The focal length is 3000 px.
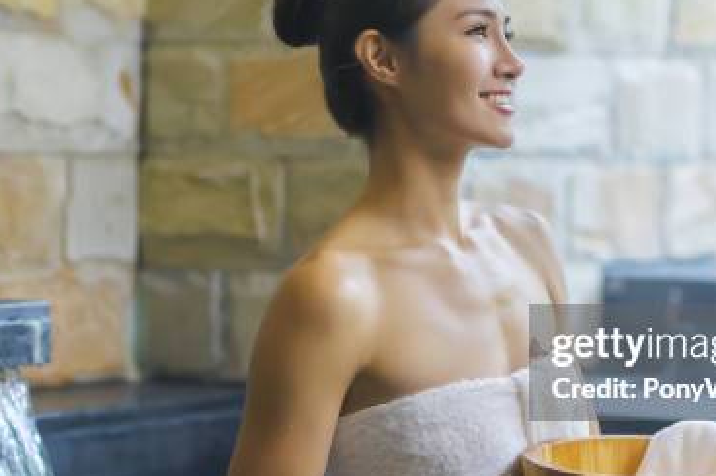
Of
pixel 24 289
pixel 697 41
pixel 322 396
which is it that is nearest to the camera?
pixel 322 396

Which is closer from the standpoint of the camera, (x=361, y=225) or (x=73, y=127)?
(x=361, y=225)

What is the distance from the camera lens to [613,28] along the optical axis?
6.59 meters

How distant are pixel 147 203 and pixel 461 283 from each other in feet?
7.95

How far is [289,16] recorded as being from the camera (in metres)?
4.01

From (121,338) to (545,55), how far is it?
1.06 meters

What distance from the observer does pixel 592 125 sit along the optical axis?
255 inches

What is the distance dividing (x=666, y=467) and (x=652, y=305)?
106 inches

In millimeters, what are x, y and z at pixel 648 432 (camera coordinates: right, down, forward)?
(483, 323, 4971)

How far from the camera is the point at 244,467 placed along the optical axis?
3581 mm

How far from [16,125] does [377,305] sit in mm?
2226

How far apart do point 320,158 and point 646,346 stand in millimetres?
775

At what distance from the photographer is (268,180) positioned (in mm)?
5984

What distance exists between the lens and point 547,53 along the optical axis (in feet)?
20.6

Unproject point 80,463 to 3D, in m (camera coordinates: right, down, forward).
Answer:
(-0.49, 0.40, 5.30)

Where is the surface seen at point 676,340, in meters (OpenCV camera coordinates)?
(0.63, 0.20, 5.96)

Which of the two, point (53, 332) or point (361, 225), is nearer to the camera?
point (361, 225)

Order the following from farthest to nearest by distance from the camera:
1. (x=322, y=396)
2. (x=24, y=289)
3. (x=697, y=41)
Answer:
(x=697, y=41), (x=24, y=289), (x=322, y=396)

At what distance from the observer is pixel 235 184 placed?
605 centimetres

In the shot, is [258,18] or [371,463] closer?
[371,463]

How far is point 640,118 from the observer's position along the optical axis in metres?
6.74

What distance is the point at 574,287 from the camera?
6.43 metres

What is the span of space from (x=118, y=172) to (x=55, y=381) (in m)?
0.48
